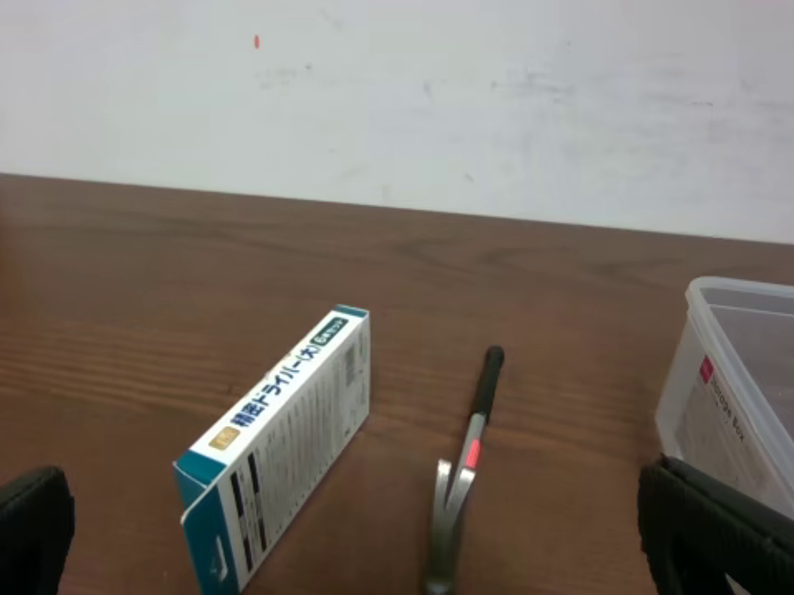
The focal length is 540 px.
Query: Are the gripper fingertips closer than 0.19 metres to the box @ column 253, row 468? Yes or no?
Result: yes
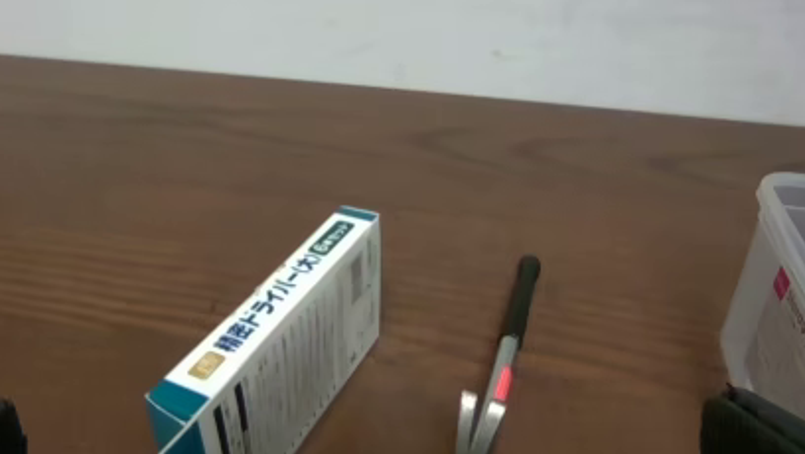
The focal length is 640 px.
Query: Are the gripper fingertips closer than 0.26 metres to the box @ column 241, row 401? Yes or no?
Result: yes
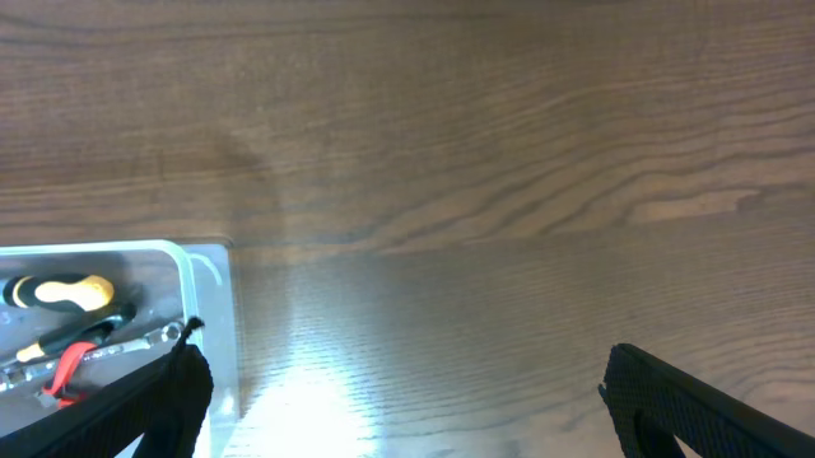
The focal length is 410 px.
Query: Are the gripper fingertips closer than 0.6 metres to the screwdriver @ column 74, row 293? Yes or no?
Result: yes
